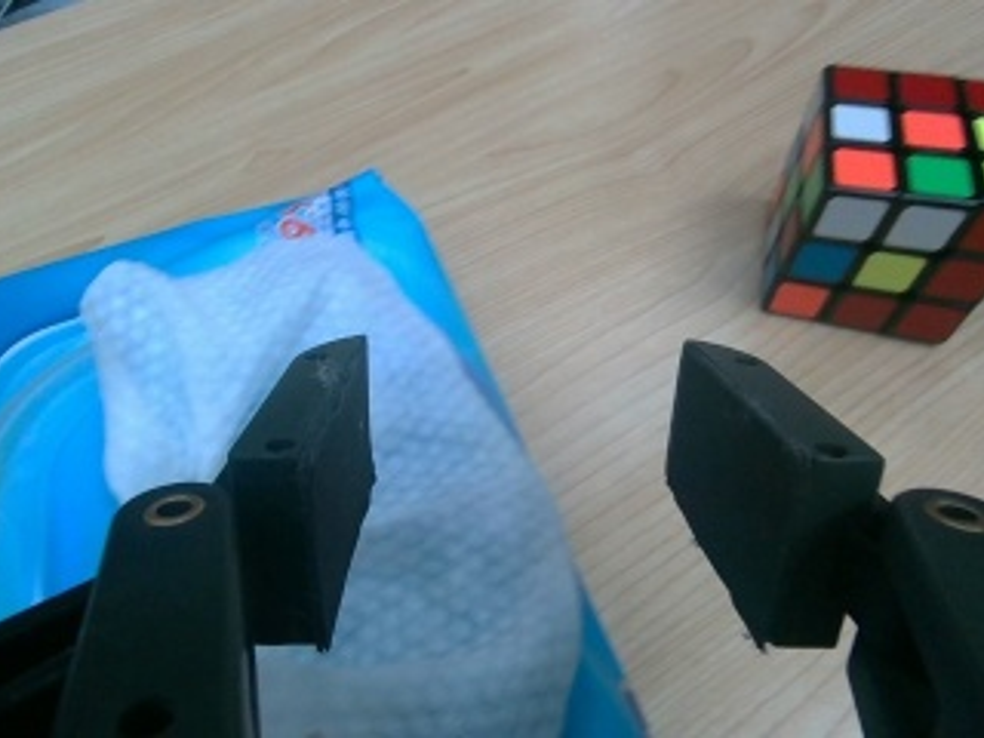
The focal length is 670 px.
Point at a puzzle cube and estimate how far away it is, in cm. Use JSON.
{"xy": [914, 204], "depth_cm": 17.3}
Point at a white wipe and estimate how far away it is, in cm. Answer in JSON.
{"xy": [450, 662], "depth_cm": 10.7}
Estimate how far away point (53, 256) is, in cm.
26.4
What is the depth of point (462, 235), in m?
0.253
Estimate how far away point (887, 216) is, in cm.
17.8
